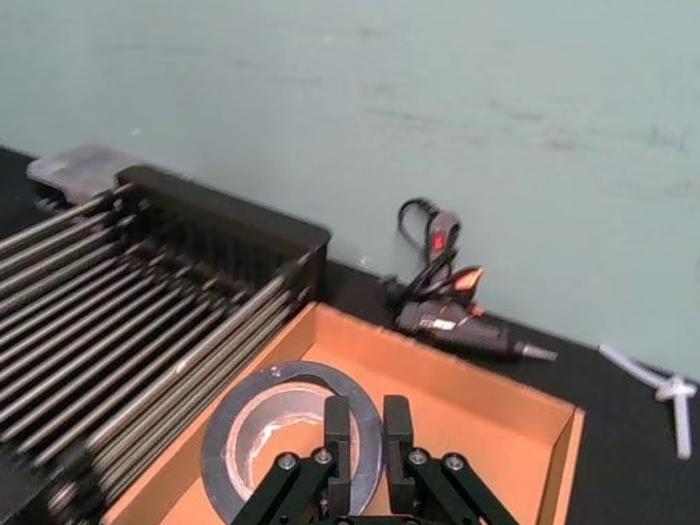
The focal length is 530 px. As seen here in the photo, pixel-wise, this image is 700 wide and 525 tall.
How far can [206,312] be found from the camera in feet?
1.42

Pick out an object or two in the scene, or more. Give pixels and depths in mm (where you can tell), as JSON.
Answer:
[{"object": "silver tape", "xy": [276, 441]}, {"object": "black box", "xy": [117, 312], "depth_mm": 418}, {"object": "black glue gun", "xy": [451, 303], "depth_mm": 415}, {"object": "black desk", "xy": [664, 485], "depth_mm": 333}, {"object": "clear case", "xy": [79, 171]}, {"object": "brown box", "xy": [505, 420], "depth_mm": 359}]

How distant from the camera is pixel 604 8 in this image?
317 mm

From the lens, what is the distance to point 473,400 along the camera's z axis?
0.36 metres

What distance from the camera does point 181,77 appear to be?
51.0 centimetres

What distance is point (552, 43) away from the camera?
339 mm

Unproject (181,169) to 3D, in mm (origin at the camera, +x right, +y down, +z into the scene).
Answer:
(-185, -102, 572)

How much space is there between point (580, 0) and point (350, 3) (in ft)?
0.54

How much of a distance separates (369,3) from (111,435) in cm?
33.4

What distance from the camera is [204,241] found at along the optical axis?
1.482 feet

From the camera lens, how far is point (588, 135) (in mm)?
356

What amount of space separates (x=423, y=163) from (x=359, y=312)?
13.9cm

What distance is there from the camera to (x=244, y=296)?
444 millimetres

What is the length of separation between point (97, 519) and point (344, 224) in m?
0.31

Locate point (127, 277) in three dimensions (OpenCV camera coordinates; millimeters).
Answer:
(-196, 13, 459)

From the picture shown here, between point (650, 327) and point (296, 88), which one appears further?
point (296, 88)

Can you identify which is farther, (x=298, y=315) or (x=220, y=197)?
(x=220, y=197)

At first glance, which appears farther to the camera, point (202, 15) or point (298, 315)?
point (202, 15)
